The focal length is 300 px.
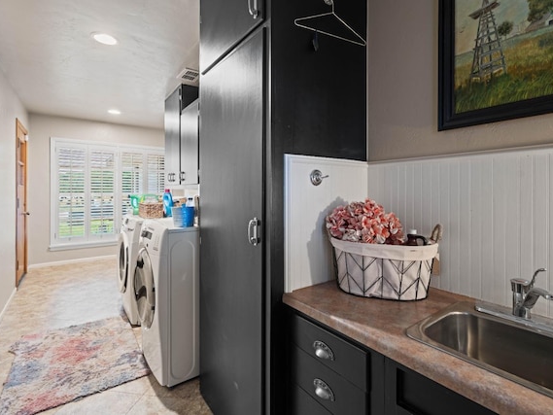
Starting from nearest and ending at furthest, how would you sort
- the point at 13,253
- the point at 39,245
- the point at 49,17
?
the point at 49,17 → the point at 13,253 → the point at 39,245

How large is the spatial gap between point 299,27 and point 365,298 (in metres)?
1.12

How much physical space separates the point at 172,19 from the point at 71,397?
2565 mm

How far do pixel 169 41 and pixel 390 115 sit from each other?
1993 mm

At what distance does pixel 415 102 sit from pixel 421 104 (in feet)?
0.10

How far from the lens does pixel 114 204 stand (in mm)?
5480

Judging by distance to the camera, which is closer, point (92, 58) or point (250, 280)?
point (250, 280)

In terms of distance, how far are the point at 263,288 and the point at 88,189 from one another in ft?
17.0

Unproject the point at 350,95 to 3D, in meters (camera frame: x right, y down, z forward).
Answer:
(0.36, -0.54, 1.43)

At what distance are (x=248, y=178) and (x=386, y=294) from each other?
725 mm

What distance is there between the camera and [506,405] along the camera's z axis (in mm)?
574

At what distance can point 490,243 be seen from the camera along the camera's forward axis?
3.60ft

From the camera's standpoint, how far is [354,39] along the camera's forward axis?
4.71ft

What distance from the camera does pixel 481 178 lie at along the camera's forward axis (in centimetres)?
111

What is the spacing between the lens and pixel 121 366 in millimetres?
2142

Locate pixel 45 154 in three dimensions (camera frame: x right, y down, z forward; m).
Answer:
(-3.73, -0.86, 4.89)

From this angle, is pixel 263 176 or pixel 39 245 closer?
pixel 263 176

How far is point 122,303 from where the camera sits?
3.28 m

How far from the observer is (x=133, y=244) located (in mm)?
2473

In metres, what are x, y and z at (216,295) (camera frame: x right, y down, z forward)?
(-0.32, 0.47, 1.60)

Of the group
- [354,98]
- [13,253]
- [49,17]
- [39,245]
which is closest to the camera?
[354,98]

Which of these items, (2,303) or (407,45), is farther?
(2,303)

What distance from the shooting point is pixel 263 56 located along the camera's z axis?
1187 mm
